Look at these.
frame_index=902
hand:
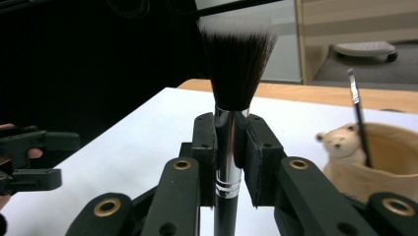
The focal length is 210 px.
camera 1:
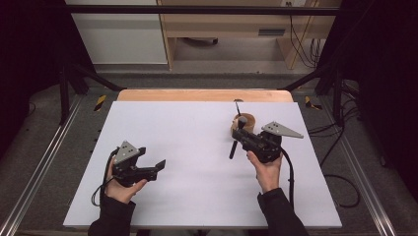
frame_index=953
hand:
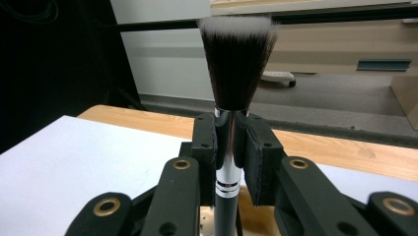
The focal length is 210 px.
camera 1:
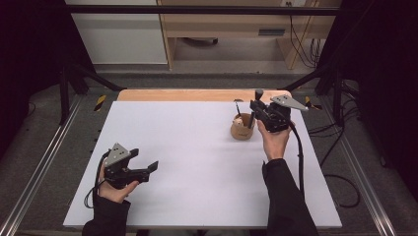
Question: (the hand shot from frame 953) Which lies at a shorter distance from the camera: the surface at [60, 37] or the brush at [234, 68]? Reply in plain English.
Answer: Going with the brush at [234, 68].

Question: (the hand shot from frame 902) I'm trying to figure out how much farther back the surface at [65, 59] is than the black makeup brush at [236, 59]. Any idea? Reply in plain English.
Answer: Around 40 inches deeper.

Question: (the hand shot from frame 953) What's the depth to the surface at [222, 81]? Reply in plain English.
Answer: Estimated at 3 inches.

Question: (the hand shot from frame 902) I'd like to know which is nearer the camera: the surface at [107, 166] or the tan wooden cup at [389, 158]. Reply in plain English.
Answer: The tan wooden cup at [389, 158] is in front.

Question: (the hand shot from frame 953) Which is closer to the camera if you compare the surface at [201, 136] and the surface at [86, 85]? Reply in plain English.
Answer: Pretty sure it's the surface at [201, 136].

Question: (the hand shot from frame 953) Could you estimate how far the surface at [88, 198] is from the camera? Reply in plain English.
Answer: That's 13 inches.

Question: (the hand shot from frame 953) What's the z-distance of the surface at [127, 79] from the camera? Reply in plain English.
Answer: The surface at [127, 79] sits about 59 inches away.

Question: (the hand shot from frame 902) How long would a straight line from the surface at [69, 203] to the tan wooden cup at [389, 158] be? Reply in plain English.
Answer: Roughly 18 inches.

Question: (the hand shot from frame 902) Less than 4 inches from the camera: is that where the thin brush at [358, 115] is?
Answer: No

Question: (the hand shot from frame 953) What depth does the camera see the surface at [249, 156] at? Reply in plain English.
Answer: About 3 inches.

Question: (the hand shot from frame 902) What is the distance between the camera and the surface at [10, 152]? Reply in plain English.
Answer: About 10 inches from the camera.

